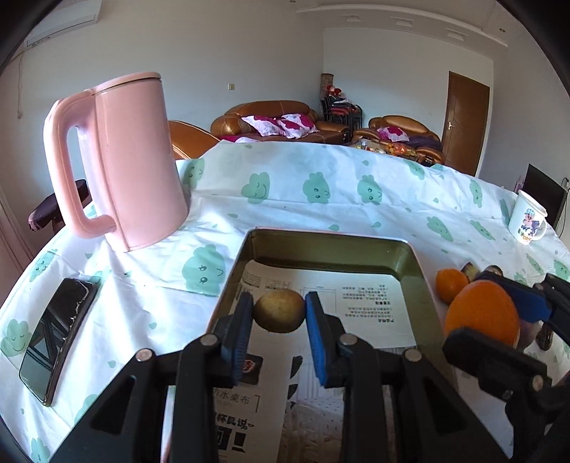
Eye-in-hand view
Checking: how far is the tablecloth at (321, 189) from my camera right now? approx. 341 mm
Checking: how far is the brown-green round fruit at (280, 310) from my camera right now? approx. 107 mm
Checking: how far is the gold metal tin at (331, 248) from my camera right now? approx. 200 mm
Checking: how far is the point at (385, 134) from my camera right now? approx. 2847 mm
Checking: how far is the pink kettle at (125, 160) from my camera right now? approx. 185 mm
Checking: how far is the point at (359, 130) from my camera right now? approx. 3067 mm
